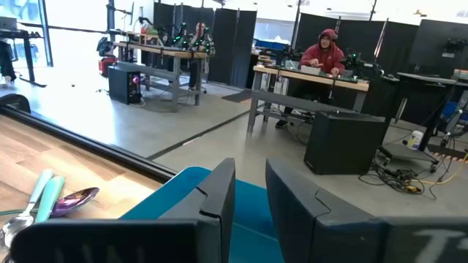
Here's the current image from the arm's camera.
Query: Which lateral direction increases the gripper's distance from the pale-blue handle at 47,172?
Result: Right
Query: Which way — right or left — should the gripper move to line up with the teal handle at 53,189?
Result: Left
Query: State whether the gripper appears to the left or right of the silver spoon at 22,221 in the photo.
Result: Right
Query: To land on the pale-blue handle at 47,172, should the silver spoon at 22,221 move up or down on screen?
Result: Up
